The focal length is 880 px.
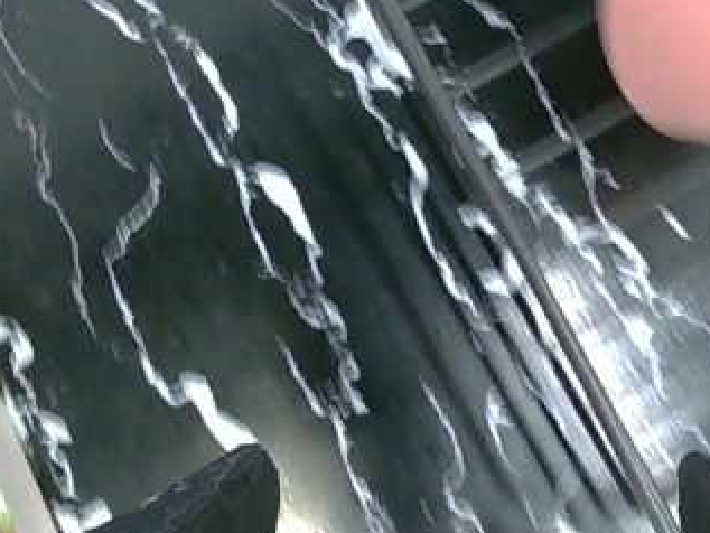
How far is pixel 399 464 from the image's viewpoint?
29.4cm

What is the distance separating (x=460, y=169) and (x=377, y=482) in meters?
0.110

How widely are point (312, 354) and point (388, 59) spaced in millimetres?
102

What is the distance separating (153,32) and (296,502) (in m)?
0.160

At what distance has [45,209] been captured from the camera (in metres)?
0.301

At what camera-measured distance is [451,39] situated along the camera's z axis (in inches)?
11.82

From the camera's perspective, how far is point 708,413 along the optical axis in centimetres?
29.2

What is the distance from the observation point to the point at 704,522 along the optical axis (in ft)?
0.415

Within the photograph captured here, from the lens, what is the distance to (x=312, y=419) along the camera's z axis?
0.296 metres

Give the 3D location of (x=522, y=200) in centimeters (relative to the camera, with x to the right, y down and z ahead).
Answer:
(5.7, -2.2, 29.7)

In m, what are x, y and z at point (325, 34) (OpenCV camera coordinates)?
(-0.008, -0.076, 0.301)

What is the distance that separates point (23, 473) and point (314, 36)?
0.169m

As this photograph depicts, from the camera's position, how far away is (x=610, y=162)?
0.297 meters

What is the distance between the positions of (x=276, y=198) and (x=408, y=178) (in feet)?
0.145

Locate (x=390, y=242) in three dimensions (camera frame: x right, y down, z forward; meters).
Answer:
(0.013, -0.008, 0.298)

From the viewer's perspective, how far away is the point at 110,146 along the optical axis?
11.85 inches

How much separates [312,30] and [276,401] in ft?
0.404

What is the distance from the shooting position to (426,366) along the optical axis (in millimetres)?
296
